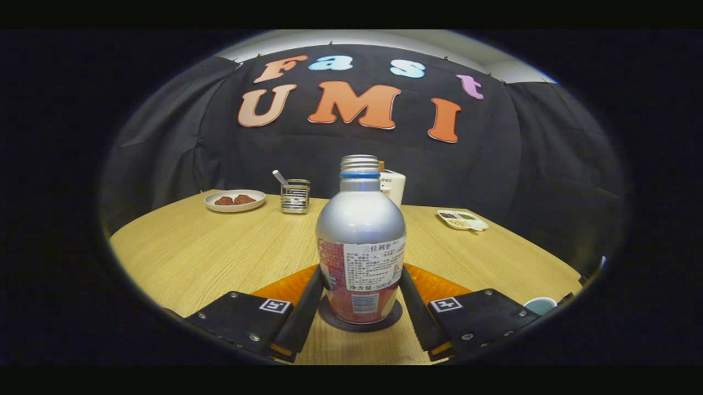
Estimate the extra distance from the camera to the spot at pixel <224, 173> compared with the spot at pixel <483, 299>. -> 68 cm more distance.
Distance of the spot at pixel <419, 312> from the lens? -> The spot at pixel <419, 312> sits about 7 cm away.
Compare the light wooden table at <208, 252> with the spot at pixel <342, 101>: which one is closer to the camera? -> I'd say the light wooden table at <208, 252>.
does the spot at pixel <329, 250> sit closer to the lens than the spot at pixel <261, 131> does
Answer yes or no. -> Yes.
